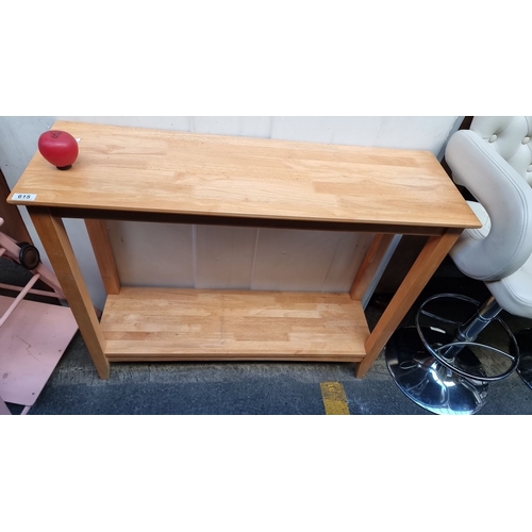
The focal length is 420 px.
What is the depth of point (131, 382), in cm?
134.5
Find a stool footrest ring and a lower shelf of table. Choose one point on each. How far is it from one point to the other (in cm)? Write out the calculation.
Stool footrest ring: pixel (466, 343), depth ≈ 127.8 cm
Lower shelf of table: pixel (233, 326), depth ≈ 135.3 cm
Gap across the image ≈ 71.1 cm
Depth gap = 135.3 − 127.8 = 7.5 cm
Distance = √(gap across the image² + depth gap²) = √(71.1² + 7.5²) = 71.5 cm
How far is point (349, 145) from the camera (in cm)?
114.4
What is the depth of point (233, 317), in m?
1.378
